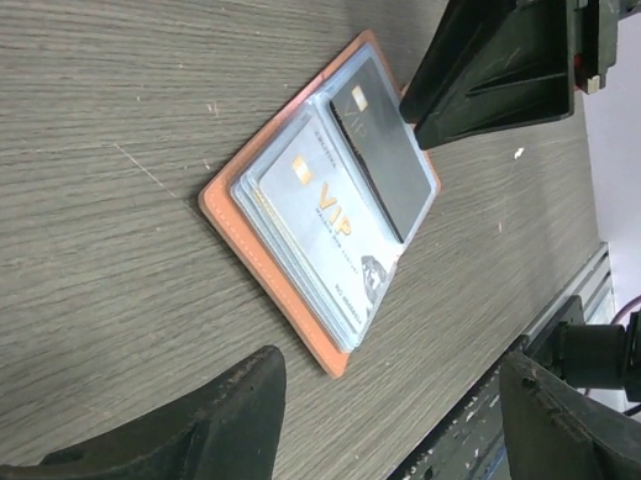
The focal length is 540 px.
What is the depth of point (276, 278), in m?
0.212
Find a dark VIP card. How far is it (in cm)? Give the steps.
Position in the image: (364, 107)
Opposite edges: (351, 78), (419, 212)
Size in pixels = √((419 − 351)² + (212 − 78)²) = 150 px
Physical size ≈ 8.2 cm
Depth = focal length × physical size ÷ size in pixels = 540 × 8.2 ÷ 150 = 29.5 cm
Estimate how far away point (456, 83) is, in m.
0.258
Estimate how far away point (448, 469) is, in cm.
34.7
